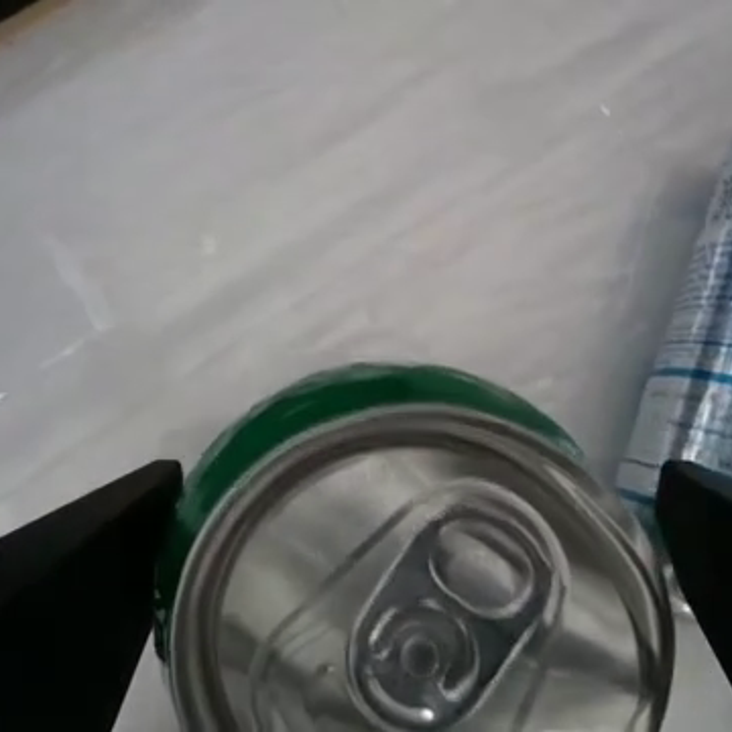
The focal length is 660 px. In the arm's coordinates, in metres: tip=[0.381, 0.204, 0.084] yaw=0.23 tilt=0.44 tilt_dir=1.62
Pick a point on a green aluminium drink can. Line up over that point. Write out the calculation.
Green aluminium drink can: pixel (413, 586)
Where the gripper would land: (414, 486)
Error right in the picture ≈ -0.004 m
Error up in the picture ≈ -0.011 m
Picture right, in the arm's axes = (cos(yaw), sin(yaw)) = (cos(0.23), sin(0.23)) = (0.974, 0.228)
Picture up, in the arm's axes = (-sin(yaw), cos(yaw)) = (-0.228, 0.974)
Move = error right × picture right + error up × picture up = -0.004 × (0.974, 0.228) + (-0.011) × (-0.228, 0.974) = (-0.001, -0.012) m
Target = tip + move = (0.381, 0.204) + (-0.001, -0.012) = (0.380, 0.192) m
Distance to move = √((-0.001)² + (-0.012)²) = 0.012 m
Lined up before moving (within 0.02 m)? 0.012 < 0.02, so yes
